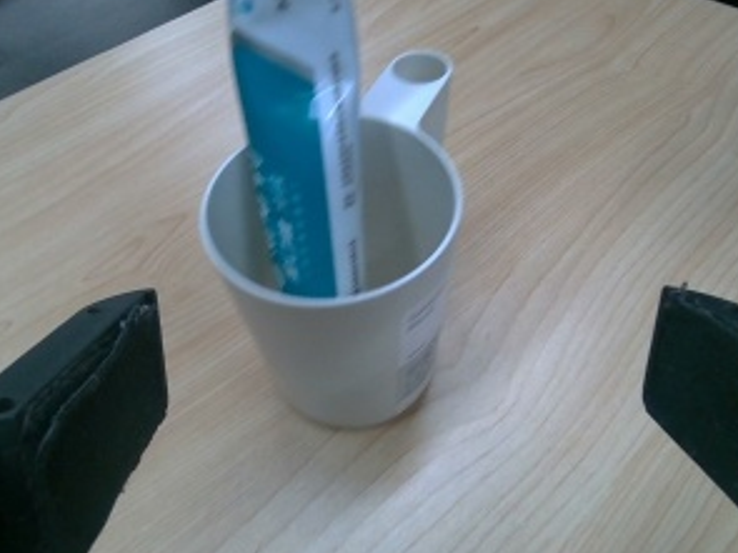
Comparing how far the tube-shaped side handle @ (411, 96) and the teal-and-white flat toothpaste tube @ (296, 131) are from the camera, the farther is the tube-shaped side handle.
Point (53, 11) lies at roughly 168.2 cm from the camera.
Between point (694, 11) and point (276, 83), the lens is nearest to point (276, 83).
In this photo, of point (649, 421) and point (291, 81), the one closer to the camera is point (291, 81).
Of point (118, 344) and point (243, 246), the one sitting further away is point (243, 246).
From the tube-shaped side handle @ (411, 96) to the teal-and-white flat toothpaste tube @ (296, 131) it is 4.7 cm.
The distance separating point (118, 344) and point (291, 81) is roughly 10.0 cm.
